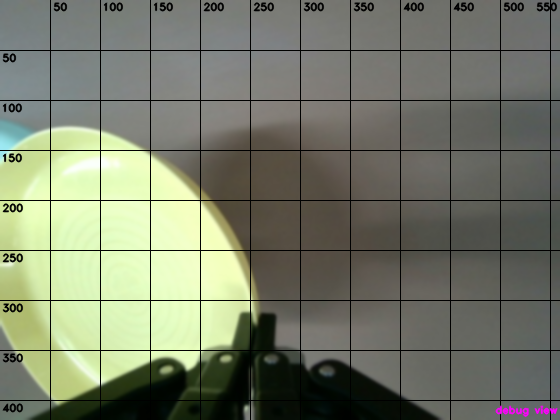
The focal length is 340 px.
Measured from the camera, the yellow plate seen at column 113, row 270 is 0.200 m away.
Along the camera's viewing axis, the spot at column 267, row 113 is 0.270 m out.
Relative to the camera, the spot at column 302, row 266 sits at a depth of 0.312 m.
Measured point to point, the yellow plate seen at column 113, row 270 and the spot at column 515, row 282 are 0.300 m apart.
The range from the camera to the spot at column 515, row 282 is 0.272 m.
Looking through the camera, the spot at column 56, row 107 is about 0.309 m away.
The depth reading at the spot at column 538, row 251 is 0.260 m.
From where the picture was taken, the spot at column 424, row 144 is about 0.252 m away.
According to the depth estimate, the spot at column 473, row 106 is 0.236 m from the camera.
